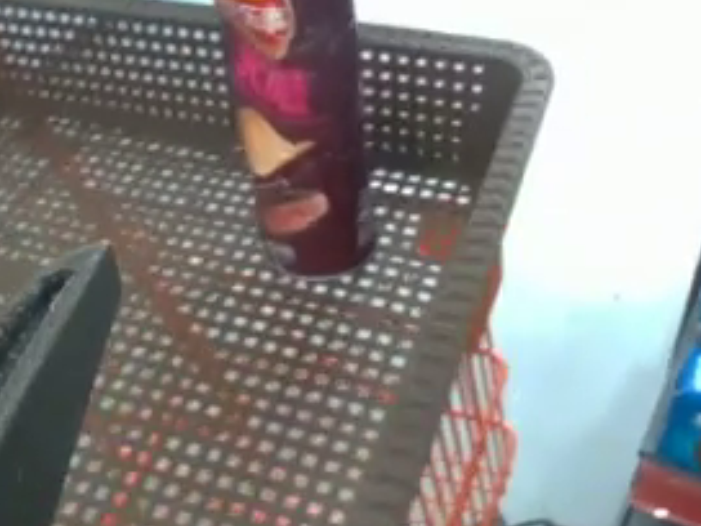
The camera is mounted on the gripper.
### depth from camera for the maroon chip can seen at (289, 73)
36.4 cm.

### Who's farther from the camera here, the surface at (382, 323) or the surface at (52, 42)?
The surface at (52, 42).

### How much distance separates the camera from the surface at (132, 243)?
50.0 cm.

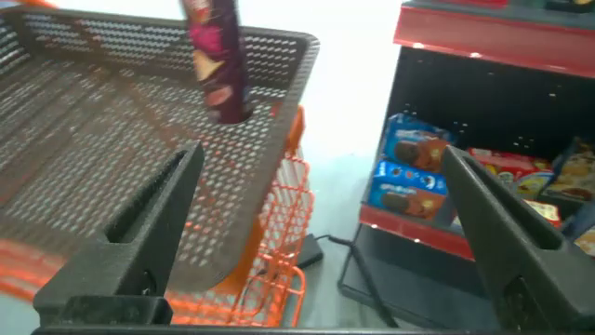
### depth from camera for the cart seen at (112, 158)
38.3 cm.

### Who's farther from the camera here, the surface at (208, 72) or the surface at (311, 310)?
The surface at (311, 310).

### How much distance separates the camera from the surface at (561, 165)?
57.2 cm.

